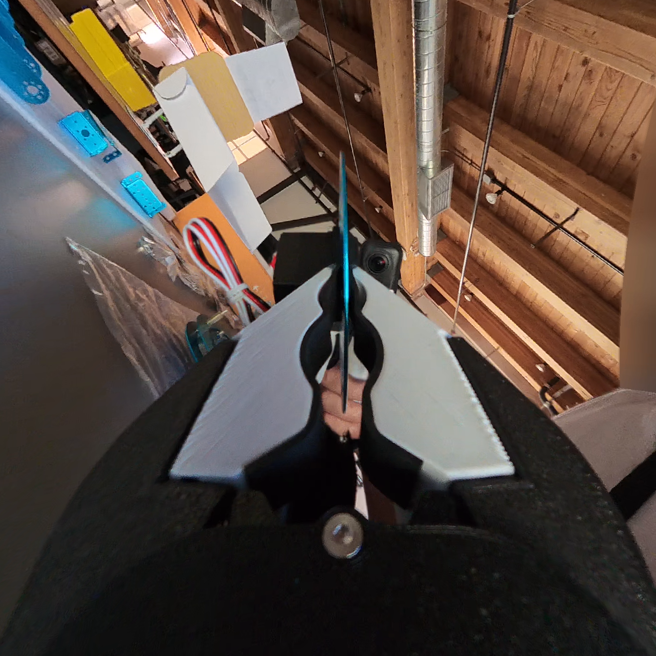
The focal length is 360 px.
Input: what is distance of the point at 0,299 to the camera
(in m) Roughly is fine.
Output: 0.17 metres
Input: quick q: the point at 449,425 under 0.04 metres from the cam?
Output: no
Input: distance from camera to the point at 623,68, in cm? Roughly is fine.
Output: 188 centimetres
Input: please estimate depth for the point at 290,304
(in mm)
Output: 109 millimetres
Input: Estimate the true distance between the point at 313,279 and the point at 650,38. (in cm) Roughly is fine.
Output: 277 centimetres
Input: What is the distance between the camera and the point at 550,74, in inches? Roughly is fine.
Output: 100 inches
